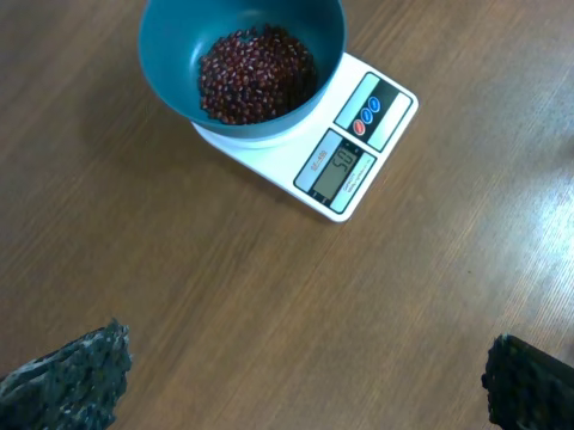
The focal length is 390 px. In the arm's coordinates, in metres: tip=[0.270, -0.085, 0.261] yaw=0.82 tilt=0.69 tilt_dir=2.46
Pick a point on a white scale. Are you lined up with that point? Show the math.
White scale: at (322, 160)
Spot straight below the gripper: (327, 319)
Gap right in the picture: about -0.006 m
Gap up in the picture: about 0.149 m
Picture right, in the arm's axes = (cos(yaw), sin(yaw)) = (cos(0.82), sin(0.82)) = (0.682, 0.731)
Picture up, in the arm's axes = (-sin(yaw), cos(yaw)) = (-0.731, 0.682)
Move = gap right * picture right + gap up * picture up = -0.006 * (0.682, 0.731) + 0.149 * (-0.731, 0.682) = (-0.113, 0.097) m
Goal = tip + move = (0.270, -0.085) + (-0.113, 0.097) = (0.157, 0.012) m
Distance to move = sqrt((-0.113)^2 + 0.097^2) = 0.149 m
Lined up (within 0.02 m)? 0.149 >= 0.02, so no
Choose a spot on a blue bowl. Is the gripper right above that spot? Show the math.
Blue bowl: at (184, 24)
Spot straight below the gripper: (327, 319)
Gap right in the picture: about -0.130 m
Gap up in the picture: about 0.261 m
Picture right, in the arm's axes = (cos(yaw), sin(yaw)) = (cos(0.82), sin(0.82)) = (0.682, 0.731)
Picture up, in the arm's axes = (-sin(yaw), cos(yaw)) = (-0.731, 0.682)
Move = gap right * picture right + gap up * picture up = -0.130 * (0.682, 0.731) + 0.261 * (-0.731, 0.682) = (-0.279, 0.083) m
Goal = tip + move = (0.270, -0.085) + (-0.279, 0.083) = (-0.009, -0.002) m
Distance to move = sqrt((-0.279)^2 + 0.083^2) = 0.291 m
Lined up (within 0.02 m)? 0.291 >= 0.02, so no
